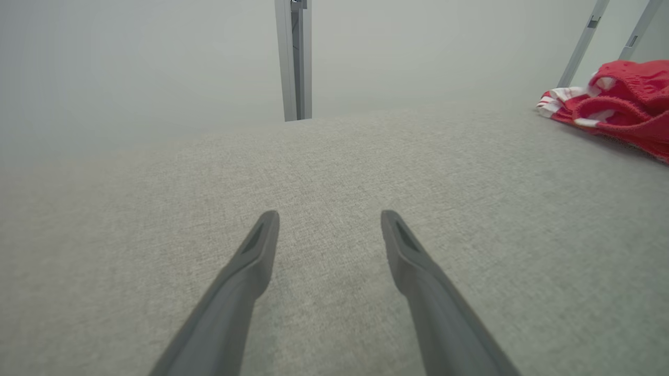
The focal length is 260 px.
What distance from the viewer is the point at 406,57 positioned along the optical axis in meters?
0.616

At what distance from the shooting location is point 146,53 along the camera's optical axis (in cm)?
40.8

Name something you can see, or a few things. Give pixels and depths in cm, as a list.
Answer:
- grey post (293, 58): 52.1 cm

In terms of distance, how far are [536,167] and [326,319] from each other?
202mm

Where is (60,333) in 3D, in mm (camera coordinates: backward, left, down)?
(-93, 108, 53)

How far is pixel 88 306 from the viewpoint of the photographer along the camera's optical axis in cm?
10.2

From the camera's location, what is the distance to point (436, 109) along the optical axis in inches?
12.58

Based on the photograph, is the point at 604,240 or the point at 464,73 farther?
the point at 464,73

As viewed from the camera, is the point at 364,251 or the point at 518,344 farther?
the point at 364,251

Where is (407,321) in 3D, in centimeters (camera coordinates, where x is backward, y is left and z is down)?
(-10.2, -2.9, 4.9)

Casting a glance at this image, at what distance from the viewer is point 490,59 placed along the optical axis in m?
0.718

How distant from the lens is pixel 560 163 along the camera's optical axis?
0.207m

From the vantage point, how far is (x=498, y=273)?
12.0 centimetres

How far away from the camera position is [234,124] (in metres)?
0.530

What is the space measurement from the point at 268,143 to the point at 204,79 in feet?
1.110

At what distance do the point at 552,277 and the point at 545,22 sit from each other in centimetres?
97.2

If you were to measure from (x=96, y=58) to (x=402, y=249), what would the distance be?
1.821ft

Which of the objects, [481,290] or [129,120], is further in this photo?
[129,120]
